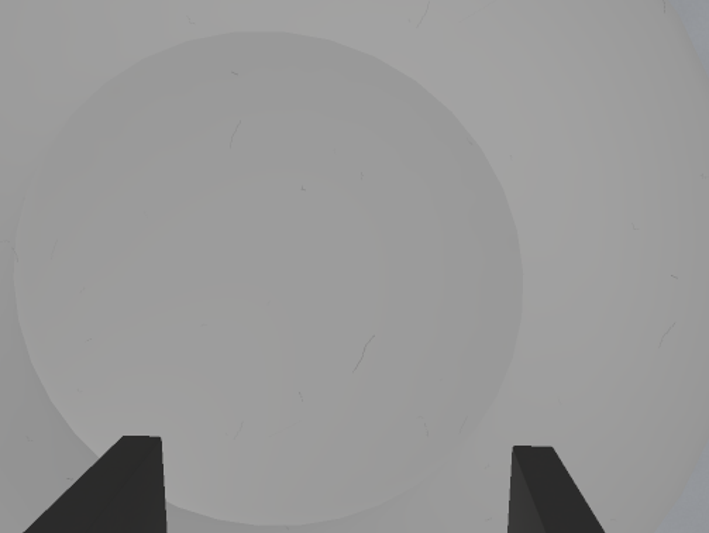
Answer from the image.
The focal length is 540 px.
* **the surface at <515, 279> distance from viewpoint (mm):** 152
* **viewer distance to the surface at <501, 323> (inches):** 6.1
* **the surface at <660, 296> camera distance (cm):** 14.1
